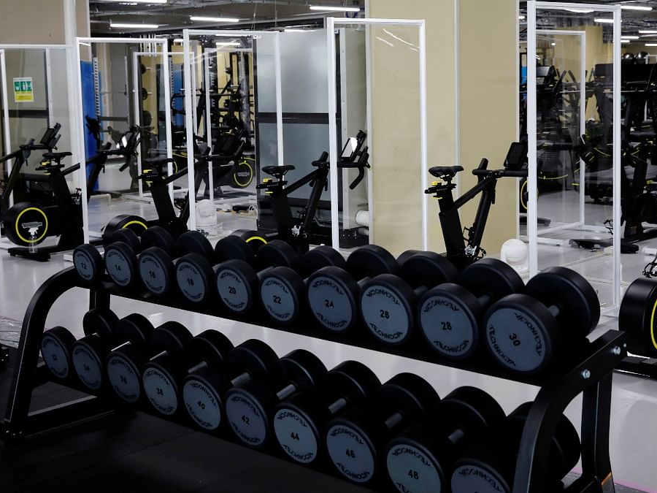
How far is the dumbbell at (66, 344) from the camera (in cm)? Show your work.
Endpoints: (99, 309), (99, 388)
Physical span ≈ 32.1 cm
Apparent span = 388 − 309 = 79 px
Focal length ≈ 850 px
Distance from the camera = focal length × physical span ÷ apparent span = 850 × 32.1 ÷ 79 = 345.4 cm
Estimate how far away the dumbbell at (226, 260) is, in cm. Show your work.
Endpoints: (174, 272), (255, 272)
Physical span ≈ 27.7 cm
Apparent span = 255 − 174 = 81 px
Distance from the camera = focal length × physical span ÷ apparent span = 850 × 27.7 ÷ 81 = 290.7 cm
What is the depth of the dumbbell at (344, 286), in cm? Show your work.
Endpoints: (376, 245), (319, 324)
Physical span ≈ 28.6 cm
Apparent span = √((376 − 319)² + (324 − 245)²) = 97 px
Distance from the camera = focal length × physical span ÷ apparent span = 850 × 28.6 ÷ 97 = 250.6 cm
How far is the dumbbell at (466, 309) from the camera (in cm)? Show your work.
Endpoints: (499, 261), (434, 350)
Physical span ≈ 29.2 cm
Apparent span = √((499 − 434)² + (350 − 261)²) = 110 px
Distance from the camera = focal length × physical span ÷ apparent span = 850 × 29.2 ÷ 110 = 225.6 cm
